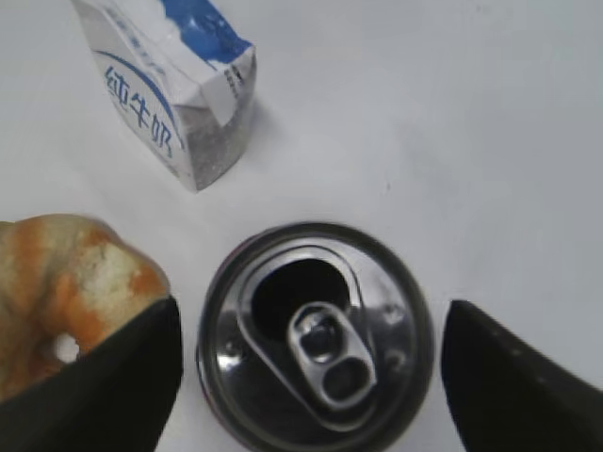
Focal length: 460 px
[request] Estimate the camera's range to the white-and-blue carton at (174, 89).
[reply] Approximately 0.177 m.
[request] need distance the white-and-blue carton at (174, 89) to pixel (577, 169)
[reply] Approximately 0.273 m.
[request] Need depth of pixel (577, 169) from the camera.
[reply] Approximately 0.316 m.
[request] In this image, is pixel (164, 60) over 0.096 m away from the camera? Yes or no?
[reply] Yes.
[request] Which is closer: pixel (472, 161), pixel (125, 24)?
[reply] Pixel (125, 24).
[request] Pixel (425, 255) to pixel (472, 161), how far?
[reply] Approximately 0.075 m.
[request] What's the distance between pixel (125, 24) and pixel (164, 60)?
[reply] Approximately 0.020 m.
